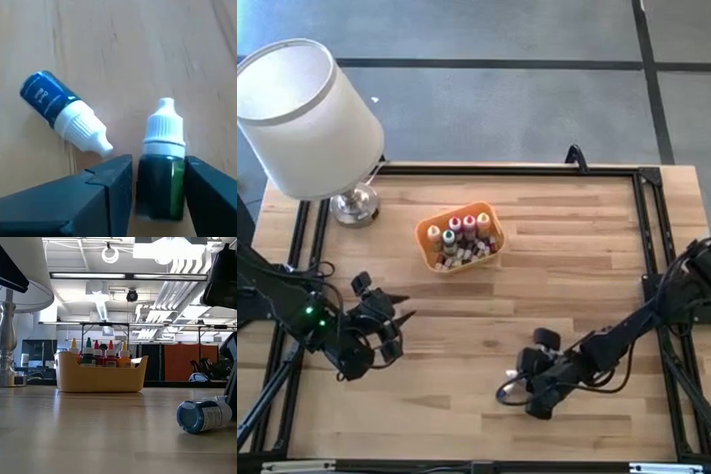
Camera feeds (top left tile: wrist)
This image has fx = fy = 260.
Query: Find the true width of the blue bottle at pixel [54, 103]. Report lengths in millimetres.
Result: 17 mm.
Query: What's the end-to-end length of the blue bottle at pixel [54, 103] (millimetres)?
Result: 48 mm.
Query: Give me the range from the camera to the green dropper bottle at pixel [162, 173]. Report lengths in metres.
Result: 0.10 m.
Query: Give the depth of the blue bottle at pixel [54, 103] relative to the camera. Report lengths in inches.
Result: 4 in.
